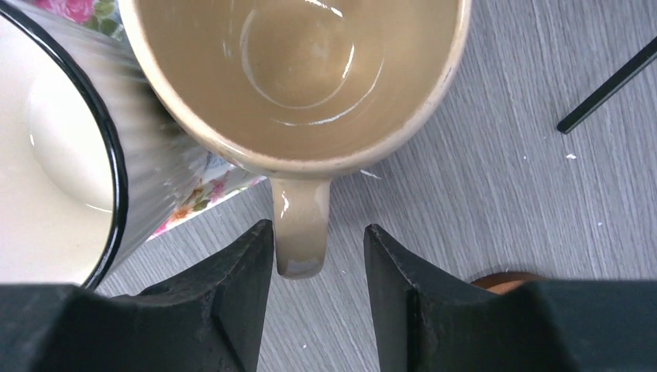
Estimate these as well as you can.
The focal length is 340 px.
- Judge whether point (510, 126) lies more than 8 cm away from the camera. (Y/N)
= Y
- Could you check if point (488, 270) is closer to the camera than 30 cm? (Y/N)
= Y
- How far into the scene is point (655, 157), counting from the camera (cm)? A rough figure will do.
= 20
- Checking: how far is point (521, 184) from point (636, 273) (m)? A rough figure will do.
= 0.11
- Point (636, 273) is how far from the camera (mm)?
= 215
